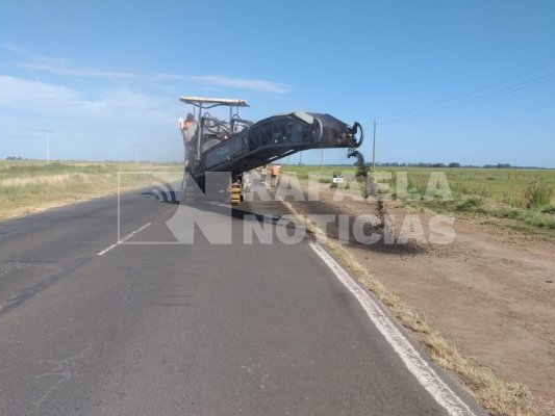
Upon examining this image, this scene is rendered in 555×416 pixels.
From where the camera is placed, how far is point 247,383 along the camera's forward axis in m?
4.58

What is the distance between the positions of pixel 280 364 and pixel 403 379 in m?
1.08

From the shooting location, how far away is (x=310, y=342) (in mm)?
5651

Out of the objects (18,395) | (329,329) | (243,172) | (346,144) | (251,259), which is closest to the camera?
(18,395)

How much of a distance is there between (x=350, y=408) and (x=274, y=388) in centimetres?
67

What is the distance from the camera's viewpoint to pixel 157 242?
41.8 feet

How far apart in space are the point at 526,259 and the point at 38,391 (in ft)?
33.7

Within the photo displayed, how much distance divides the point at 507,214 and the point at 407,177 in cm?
2713

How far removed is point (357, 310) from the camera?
273 inches

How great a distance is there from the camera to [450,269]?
35.2ft

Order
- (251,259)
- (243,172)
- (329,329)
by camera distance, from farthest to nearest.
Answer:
1. (243,172)
2. (251,259)
3. (329,329)

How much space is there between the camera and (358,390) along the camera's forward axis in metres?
4.43

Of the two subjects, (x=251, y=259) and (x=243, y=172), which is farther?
(x=243, y=172)

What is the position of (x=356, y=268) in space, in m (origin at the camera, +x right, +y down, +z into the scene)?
(1.40, 1.07, 9.81)

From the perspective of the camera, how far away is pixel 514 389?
15.5 ft

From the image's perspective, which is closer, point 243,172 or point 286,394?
point 286,394

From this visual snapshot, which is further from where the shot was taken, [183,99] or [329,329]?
[183,99]

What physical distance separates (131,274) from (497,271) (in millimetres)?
6658

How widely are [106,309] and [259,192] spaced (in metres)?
26.2

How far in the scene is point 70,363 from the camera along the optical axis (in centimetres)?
497

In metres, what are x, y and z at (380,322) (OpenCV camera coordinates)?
(1.19, 1.33, 6.42)

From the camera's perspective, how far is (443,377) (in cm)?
480

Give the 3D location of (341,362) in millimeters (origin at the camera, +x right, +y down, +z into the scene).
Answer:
(579, 1407, 5073)
